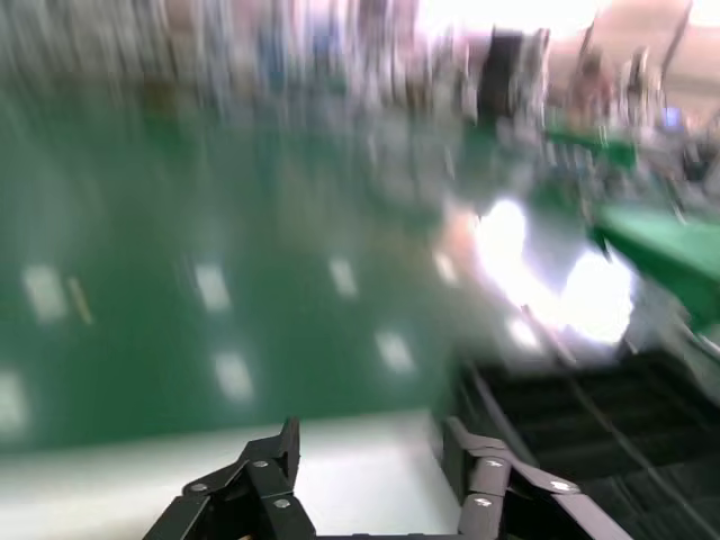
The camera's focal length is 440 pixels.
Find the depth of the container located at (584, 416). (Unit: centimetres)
Somewhere near 53.2 centimetres.
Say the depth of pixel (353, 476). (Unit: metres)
0.544 metres from the camera.
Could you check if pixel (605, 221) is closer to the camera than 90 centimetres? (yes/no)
no
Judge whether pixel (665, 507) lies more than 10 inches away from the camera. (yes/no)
yes
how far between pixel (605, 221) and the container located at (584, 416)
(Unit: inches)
I get 54.6 inches.
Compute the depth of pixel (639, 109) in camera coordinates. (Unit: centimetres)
The camera is 518.0 centimetres from pixel (639, 109).
